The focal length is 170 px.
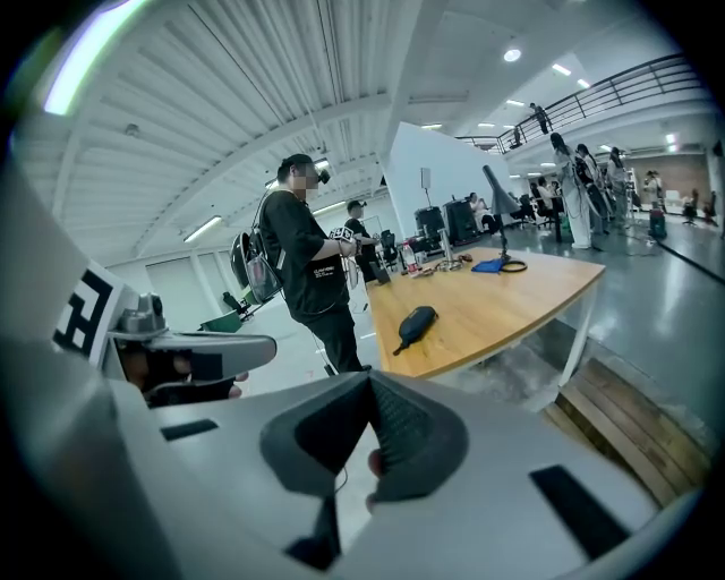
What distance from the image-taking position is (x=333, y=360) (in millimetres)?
989

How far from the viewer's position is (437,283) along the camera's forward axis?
836 millimetres

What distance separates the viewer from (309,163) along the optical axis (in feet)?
2.566

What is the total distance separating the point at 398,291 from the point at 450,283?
27.3 cm

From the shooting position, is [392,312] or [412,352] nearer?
[412,352]

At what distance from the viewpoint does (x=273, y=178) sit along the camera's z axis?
9.192 feet

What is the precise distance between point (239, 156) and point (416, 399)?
2981 millimetres

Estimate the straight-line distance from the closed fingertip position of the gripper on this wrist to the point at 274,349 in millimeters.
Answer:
72

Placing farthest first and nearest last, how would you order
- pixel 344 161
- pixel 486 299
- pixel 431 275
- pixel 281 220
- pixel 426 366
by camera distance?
1. pixel 344 161
2. pixel 431 275
3. pixel 281 220
4. pixel 486 299
5. pixel 426 366

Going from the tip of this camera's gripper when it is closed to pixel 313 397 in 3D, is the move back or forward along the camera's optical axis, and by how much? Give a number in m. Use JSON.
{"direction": "back", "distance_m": 0.038}

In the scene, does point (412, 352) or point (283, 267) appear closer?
point (412, 352)

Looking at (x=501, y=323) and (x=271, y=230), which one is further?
(x=271, y=230)

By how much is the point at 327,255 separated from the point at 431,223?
328.3cm

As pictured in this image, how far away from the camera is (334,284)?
2.740ft

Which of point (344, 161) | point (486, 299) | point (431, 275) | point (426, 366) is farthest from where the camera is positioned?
point (344, 161)

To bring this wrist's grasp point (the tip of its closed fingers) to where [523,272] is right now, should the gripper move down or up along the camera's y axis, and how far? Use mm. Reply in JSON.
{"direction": "up", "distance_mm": 122}

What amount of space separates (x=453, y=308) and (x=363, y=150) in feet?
12.609

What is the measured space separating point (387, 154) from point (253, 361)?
421.5 cm

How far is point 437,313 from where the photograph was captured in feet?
1.906

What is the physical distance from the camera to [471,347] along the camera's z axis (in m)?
0.375

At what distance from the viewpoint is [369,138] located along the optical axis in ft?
8.613

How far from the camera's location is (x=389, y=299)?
2.788ft

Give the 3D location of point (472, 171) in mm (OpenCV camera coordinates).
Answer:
(2688, -3015, 3529)

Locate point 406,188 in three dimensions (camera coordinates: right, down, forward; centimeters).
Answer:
(80.0, -215.4, 336.9)

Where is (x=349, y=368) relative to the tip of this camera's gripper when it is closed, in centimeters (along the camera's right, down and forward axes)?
(-11.5, 44.7, 88.6)

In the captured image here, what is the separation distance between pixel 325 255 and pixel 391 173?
11.498ft

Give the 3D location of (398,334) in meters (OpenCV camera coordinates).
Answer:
(0.094, 0.153, 0.540)
